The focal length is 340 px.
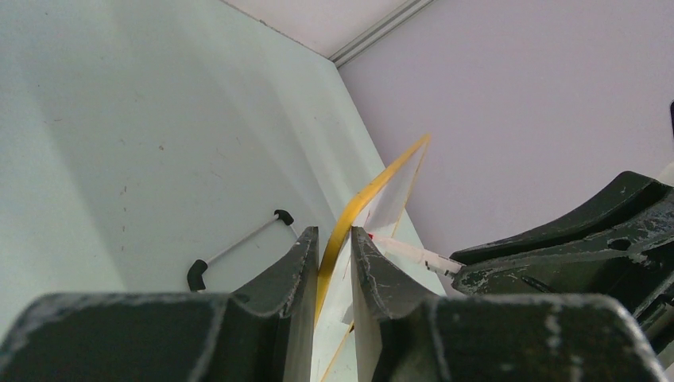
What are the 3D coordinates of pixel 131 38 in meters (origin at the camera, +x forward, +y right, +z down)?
(0.326, -0.200, -0.147)

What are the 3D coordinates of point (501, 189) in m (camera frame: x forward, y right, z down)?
(0.741, 0.353, -0.003)

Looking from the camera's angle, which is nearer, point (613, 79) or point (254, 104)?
point (254, 104)

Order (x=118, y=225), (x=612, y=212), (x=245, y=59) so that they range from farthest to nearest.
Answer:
(x=245, y=59) > (x=118, y=225) > (x=612, y=212)

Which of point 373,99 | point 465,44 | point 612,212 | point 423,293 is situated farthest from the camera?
point 373,99

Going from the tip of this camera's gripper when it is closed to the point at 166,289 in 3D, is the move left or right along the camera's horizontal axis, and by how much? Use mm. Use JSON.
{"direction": "left", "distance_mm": 124}

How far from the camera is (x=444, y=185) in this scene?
0.791 meters

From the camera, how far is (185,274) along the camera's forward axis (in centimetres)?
26.4

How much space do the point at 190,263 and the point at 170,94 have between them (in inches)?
6.82

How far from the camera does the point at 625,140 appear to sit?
0.643 m

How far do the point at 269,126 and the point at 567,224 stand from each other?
14.38 inches

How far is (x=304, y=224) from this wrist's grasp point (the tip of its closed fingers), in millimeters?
284

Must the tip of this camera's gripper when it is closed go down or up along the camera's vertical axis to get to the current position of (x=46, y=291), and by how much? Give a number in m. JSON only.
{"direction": "down", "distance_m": 0.037}

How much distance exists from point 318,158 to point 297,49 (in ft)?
0.883

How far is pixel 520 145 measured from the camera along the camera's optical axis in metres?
0.718

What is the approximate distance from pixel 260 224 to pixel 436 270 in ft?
0.722

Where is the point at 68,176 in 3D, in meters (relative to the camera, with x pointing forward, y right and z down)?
(0.225, -0.180, -0.010)

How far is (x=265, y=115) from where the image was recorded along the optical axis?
466 millimetres

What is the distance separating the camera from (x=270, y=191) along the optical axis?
400 mm

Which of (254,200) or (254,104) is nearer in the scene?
(254,200)

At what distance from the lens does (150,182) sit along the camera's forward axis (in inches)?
10.82

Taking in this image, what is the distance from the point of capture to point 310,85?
0.649 meters

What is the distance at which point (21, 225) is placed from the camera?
193 mm

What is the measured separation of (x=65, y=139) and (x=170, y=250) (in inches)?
4.11

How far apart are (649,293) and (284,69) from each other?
1.804 feet

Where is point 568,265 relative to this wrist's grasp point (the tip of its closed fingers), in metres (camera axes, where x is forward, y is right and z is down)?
(0.027, 0.121, 0.019)

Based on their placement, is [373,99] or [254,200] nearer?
[254,200]
